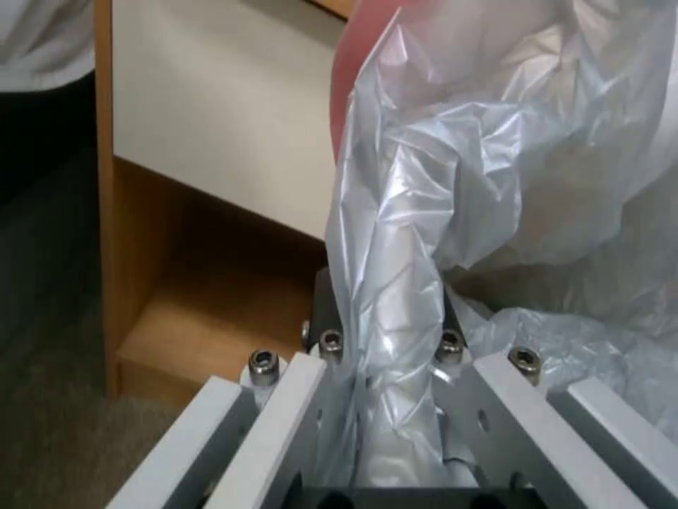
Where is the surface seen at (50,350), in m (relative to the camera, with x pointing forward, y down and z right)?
(0.455, 0.095, -0.384)

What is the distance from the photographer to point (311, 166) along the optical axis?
0.971 feet

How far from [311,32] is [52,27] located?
22.3 centimetres

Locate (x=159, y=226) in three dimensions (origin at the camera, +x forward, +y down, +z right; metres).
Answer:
(0.458, -0.029, -0.239)

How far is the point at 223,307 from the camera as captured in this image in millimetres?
516

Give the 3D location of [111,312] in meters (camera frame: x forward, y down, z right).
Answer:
(0.384, 0.047, -0.256)

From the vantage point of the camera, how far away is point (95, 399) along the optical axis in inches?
17.10

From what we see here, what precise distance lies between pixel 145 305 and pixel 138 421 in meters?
0.112

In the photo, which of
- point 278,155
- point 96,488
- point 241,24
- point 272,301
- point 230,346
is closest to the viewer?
point 241,24

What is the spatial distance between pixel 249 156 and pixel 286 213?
0.049m

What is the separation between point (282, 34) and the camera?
252 millimetres

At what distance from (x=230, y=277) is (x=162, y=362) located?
15.5 centimetres

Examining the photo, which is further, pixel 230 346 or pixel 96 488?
pixel 230 346

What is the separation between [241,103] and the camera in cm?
27.3

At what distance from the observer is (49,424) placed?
402mm

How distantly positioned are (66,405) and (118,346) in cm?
8.6

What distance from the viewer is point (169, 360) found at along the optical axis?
0.434 meters

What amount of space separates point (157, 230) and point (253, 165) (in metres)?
0.230

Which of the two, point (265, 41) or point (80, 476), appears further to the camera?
point (80, 476)

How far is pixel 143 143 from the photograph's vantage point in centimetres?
28.7

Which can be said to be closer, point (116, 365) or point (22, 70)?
point (22, 70)

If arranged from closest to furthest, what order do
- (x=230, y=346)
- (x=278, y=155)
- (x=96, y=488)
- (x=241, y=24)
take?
(x=241, y=24), (x=278, y=155), (x=96, y=488), (x=230, y=346)

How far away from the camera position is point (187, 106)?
0.899 ft
